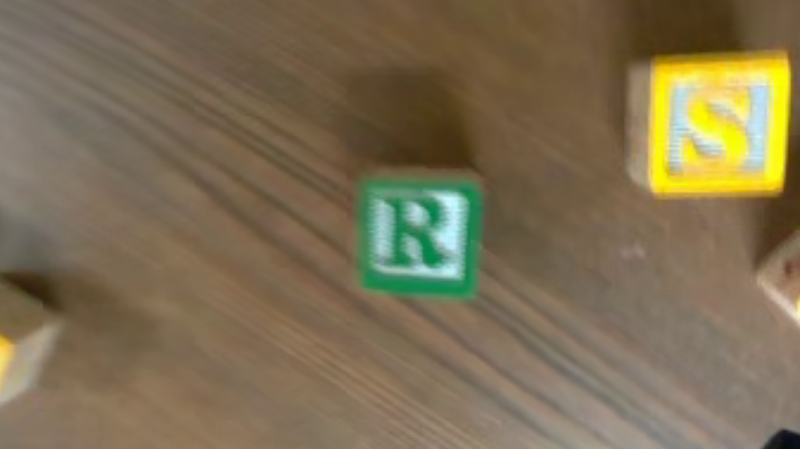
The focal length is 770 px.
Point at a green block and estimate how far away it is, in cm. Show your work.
Position in the image: (418, 212)
Endpoints: (359, 236), (480, 236)
Apparent size = 480 − 359 = 121 px
Actual size ≈ 3.1 cm
Distance from the camera = focal length × actual size ÷ apparent size = 770 × 3.1 ÷ 121 = 19.7 cm
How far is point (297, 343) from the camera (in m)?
0.244
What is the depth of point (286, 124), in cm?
23.1
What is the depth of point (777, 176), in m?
0.181
